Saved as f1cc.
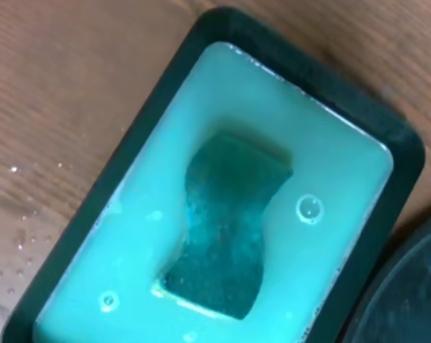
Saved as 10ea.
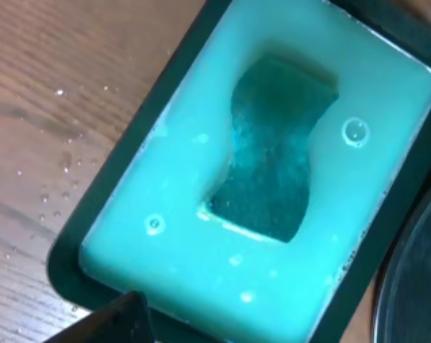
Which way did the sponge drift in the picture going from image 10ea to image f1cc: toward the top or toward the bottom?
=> toward the bottom
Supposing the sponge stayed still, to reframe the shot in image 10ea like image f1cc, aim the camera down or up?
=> up
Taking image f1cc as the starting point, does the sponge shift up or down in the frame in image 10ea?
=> up
